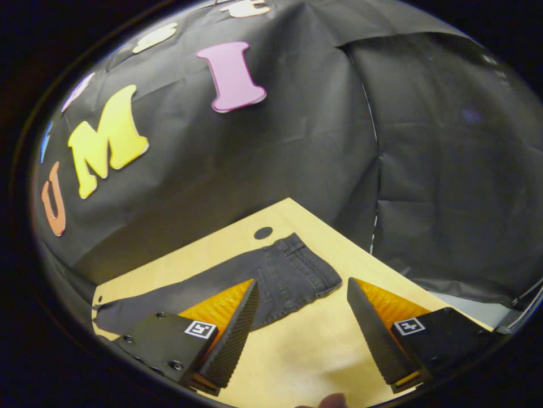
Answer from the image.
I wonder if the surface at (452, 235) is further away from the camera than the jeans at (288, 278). yep
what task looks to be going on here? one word Folding
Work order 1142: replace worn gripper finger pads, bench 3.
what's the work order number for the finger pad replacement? Work order 1142
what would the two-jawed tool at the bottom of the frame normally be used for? It's used for grasping and holding objects.
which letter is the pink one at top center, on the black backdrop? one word I
